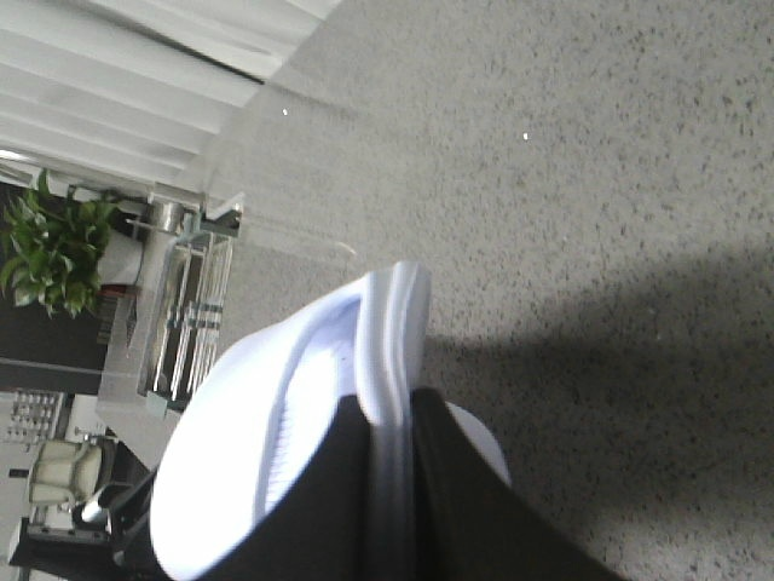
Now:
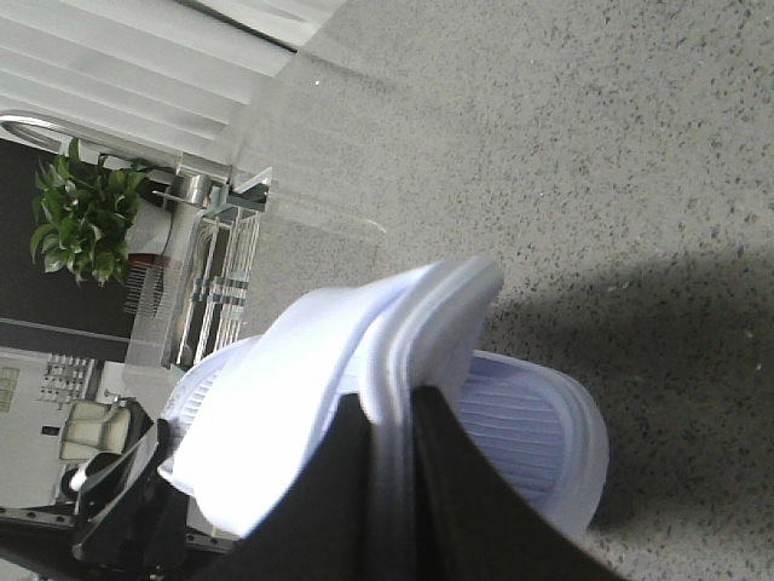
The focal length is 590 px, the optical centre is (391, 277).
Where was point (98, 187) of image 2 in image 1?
[69, 218]
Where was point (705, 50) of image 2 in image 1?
[613, 79]
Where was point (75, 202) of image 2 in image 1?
[45, 235]
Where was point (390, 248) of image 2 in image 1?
[358, 262]
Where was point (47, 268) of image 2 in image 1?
[18, 301]
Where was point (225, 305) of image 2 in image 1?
[200, 330]
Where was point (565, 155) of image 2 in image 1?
[505, 172]
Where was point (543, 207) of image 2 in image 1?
[489, 217]
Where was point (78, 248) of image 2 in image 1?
[49, 281]
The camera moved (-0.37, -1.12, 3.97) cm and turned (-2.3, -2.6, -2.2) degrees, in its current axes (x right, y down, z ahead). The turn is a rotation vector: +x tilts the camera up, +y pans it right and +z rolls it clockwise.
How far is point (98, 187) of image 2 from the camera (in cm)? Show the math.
Match in image 1: (69, 218)
Lens distortion: small
Without the rotation = (69, 218) rotated by (2.3, 2.6, 2.2) degrees = (104, 184)
Parallax in x = 104 - 98 = 6 px, too small to triangulate
Depth by eye ≈ 148.4 cm
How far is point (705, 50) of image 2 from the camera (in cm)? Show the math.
Match in image 1: (613, 79)
Lens distortion: small
Without the rotation = (613, 79) rotated by (2.3, 2.6, 2.2) degrees = (656, 58)
Parallax in x = 656 - 705 = -49 px
Pixels from centre = 656 - 391 = 265 px
Depth = (focal length * move right - pixels from centre * move ahead) / parallax = (590 * (-0.37) - 265 * 3.97) / (-49) = (-218.3 - 1052.05) / (-49) = -1270.35 / (-49) = 25.9 cm
